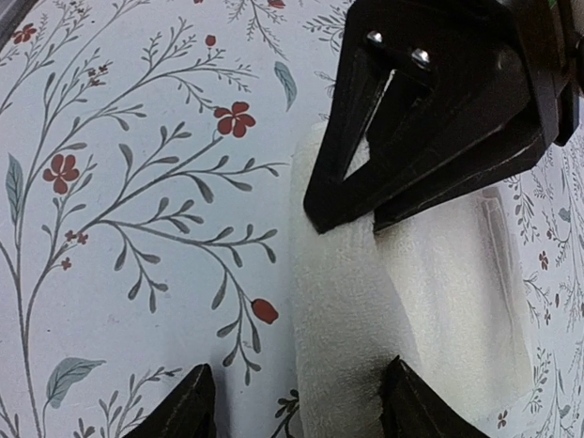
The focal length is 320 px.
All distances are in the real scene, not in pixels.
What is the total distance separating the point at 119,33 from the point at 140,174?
0.082 meters

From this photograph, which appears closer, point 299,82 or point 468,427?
point 468,427

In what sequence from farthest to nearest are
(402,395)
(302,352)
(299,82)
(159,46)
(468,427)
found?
1. (299,82)
2. (159,46)
3. (302,352)
4. (402,395)
5. (468,427)

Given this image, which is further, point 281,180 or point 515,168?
point 281,180

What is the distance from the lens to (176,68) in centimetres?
13.3

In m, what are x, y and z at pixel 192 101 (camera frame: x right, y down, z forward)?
(-0.044, -0.052, 0.130)

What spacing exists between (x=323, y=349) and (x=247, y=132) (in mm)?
94

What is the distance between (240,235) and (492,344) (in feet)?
0.476

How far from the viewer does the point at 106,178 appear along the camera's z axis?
109 millimetres

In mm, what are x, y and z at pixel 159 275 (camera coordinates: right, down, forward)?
(-48, 20, 107)

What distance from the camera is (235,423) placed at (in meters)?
0.100

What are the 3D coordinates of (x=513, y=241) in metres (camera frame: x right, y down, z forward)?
(0.154, 0.016, 0.186)

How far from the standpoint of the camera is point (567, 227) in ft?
0.778

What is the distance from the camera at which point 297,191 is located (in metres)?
0.134

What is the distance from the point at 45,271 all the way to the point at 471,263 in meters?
0.193

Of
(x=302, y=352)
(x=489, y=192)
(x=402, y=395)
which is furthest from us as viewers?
(x=489, y=192)

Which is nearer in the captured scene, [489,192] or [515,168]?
[515,168]

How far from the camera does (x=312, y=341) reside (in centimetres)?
9.7

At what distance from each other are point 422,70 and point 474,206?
116 mm

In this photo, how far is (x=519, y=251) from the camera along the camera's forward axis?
18.8cm

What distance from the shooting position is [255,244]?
0.404 ft

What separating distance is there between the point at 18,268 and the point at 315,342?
110 millimetres

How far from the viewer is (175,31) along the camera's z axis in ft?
0.454
